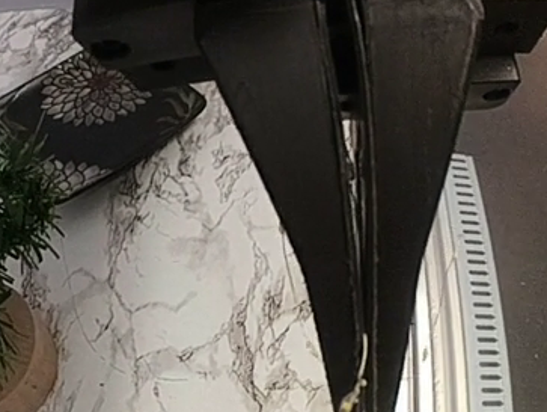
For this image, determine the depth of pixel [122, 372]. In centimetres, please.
36.0
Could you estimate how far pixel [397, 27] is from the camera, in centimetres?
7.2
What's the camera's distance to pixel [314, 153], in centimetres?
7.9
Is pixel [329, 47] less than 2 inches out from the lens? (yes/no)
no
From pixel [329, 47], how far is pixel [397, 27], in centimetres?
1.1
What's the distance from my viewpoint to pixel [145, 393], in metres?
0.351
